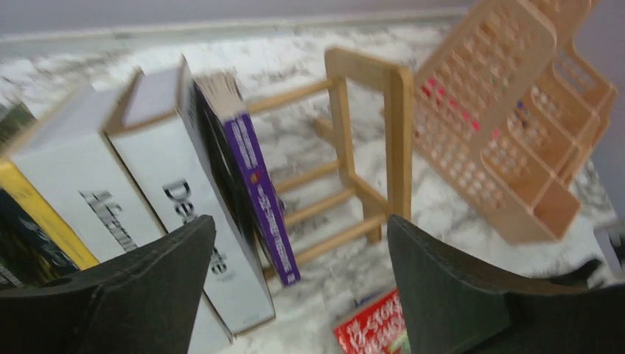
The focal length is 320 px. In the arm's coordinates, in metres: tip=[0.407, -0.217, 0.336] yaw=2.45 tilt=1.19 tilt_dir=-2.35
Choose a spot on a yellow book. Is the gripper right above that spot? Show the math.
Yellow book: pixel (16, 184)
Where the gripper would land: (269, 251)
Error right in the image: about -0.144 m
Error up in the image: about 0.021 m
Image right, in the arm's axes = (cos(yaw), sin(yaw)) = (cos(2.45), sin(2.45)) = (-0.770, 0.638)
Image up, in the arm's axes = (-sin(yaw), cos(yaw)) = (-0.638, -0.770)
Move = error right * image right + error up * image up = -0.144 * (-0.770, 0.638) + 0.021 * (-0.638, -0.770) = (0.097, -0.108) m
New position = tip + move = (0.407, -0.217) + (0.097, -0.108) = (0.504, -0.325) m
Distance to move = sqrt(0.097^2 + (-0.108)^2) = 0.145 m
Lined up (within 0.02 m)? 0.145 >= 0.02, so no
